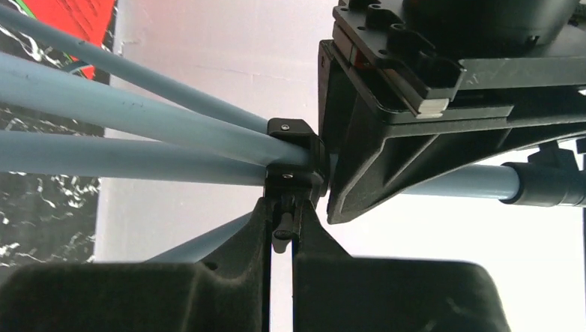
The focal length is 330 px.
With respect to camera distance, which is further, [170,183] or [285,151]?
[170,183]

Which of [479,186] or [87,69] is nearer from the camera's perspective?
[479,186]

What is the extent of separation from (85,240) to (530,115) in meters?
0.579

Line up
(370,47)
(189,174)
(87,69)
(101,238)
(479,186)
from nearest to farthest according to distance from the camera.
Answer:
(370,47) → (189,174) → (479,186) → (87,69) → (101,238)

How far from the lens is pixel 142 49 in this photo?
584mm

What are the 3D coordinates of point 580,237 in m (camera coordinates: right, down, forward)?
(0.637, 0.160, 0.692)

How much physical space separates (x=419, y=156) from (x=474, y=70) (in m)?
0.046

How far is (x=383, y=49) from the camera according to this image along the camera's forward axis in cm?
10.8

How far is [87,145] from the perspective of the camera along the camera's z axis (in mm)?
115

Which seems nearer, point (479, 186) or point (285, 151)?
point (285, 151)

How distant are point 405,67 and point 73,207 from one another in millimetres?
515

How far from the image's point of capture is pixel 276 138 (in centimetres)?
14.2

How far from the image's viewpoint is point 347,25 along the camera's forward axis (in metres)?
0.122

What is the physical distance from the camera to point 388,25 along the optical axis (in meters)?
0.118

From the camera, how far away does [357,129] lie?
0.397 ft

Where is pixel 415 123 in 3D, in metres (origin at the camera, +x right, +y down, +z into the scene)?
(0.039, -0.014, 0.102)

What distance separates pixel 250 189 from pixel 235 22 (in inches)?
12.44

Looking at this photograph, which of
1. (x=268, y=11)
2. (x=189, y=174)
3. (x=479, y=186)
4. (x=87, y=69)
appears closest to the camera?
(x=189, y=174)

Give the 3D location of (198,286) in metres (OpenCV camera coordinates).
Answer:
(-0.010, 0.012, 0.033)

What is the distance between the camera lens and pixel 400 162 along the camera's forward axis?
130mm

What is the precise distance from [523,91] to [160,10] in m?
0.630

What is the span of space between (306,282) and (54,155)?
4.44 inches

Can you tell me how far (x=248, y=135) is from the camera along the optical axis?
127mm
